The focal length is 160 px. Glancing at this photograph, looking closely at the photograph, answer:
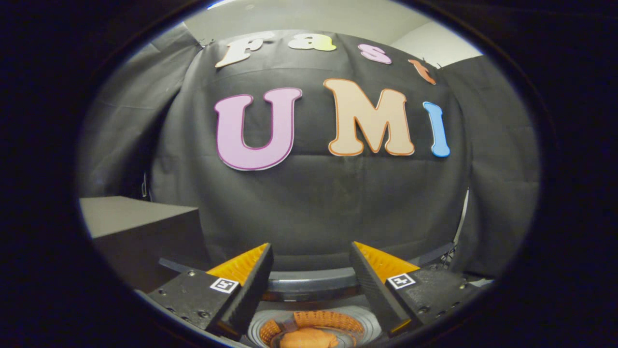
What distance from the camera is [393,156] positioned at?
482mm

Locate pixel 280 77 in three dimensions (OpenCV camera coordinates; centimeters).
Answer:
(-11.4, -41.0, 43.0)

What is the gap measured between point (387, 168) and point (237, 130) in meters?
0.510

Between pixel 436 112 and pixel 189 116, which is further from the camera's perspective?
pixel 436 112

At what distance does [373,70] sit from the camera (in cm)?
47.0

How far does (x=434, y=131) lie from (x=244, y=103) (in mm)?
761

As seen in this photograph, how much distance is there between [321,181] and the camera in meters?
0.467

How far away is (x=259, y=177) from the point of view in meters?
0.456

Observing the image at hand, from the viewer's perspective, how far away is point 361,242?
0.495 meters

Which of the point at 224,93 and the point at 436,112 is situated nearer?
the point at 224,93

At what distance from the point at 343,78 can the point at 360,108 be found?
0.165m

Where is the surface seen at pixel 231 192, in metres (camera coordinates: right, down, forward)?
(-0.259, 0.042, 0.453)

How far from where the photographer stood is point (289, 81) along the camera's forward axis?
433mm

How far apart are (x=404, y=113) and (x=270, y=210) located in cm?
61.0

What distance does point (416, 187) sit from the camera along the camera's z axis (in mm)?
502

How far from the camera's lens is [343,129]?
1.458ft
